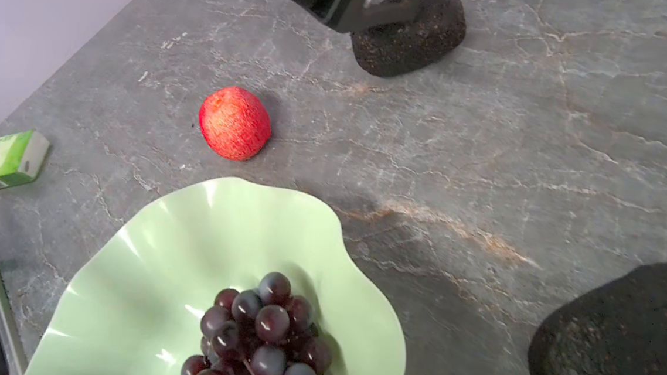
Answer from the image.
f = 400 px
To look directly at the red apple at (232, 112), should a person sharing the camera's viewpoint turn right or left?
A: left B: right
A
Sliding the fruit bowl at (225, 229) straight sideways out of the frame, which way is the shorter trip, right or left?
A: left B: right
A
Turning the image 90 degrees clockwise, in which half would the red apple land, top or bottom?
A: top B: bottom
A
